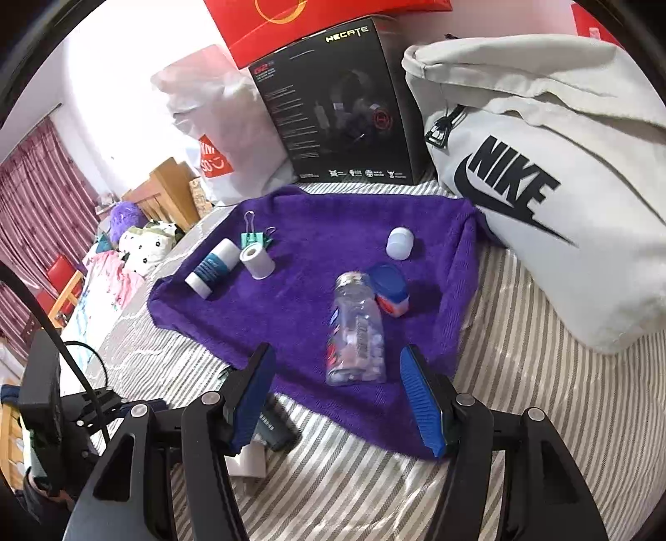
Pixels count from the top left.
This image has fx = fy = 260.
Q: If I'm looking through this camera, how far away is the small blue-lidded jar at (x=387, y=280)? Report lengths in cm.
A: 17.8
Q: What size is the small blue-lidded jar at (x=387, y=280) along its longest edge? Report lengths in cm.
A: 4.1
Q: How far would I have to move to get from the white cap at (x=192, y=280) to the small blue-lidded jar at (x=387, y=280) in a straight line? Report lengths in cm.
A: 22.5
